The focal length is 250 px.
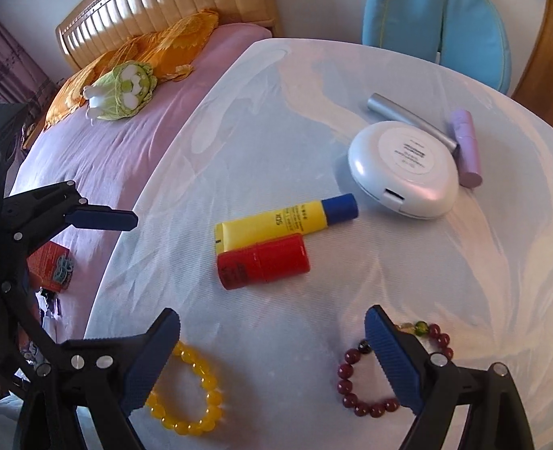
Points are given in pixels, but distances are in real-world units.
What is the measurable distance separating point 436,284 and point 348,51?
0.27 m

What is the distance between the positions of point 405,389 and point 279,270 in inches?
3.62

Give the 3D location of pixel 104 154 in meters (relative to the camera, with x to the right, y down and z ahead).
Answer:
(-0.557, -0.241, 0.637)

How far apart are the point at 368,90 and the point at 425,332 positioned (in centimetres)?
21.4

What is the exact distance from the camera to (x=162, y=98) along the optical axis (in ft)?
2.13

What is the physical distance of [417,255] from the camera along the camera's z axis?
0.470ft

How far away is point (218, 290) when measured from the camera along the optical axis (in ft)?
0.53

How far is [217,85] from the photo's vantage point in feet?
0.83

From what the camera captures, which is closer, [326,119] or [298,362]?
[298,362]

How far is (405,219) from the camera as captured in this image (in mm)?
154

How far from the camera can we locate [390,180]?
0.453 ft

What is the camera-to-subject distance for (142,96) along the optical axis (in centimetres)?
65.9

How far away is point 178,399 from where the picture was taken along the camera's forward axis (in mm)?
135

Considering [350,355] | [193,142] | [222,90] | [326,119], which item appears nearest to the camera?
[350,355]

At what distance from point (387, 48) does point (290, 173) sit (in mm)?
560

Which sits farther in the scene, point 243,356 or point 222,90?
point 222,90

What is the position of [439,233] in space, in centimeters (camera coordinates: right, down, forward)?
(11.3, 0.4, 14.5)

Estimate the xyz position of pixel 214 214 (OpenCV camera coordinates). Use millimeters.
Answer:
(-48, -8, 185)

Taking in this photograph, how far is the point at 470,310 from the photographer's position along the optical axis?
0.394 feet

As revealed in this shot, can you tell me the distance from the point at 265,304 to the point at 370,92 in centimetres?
21.4

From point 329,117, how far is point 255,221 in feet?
0.38

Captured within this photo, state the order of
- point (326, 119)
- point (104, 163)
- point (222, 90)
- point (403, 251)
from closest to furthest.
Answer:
point (403, 251) → point (326, 119) → point (222, 90) → point (104, 163)
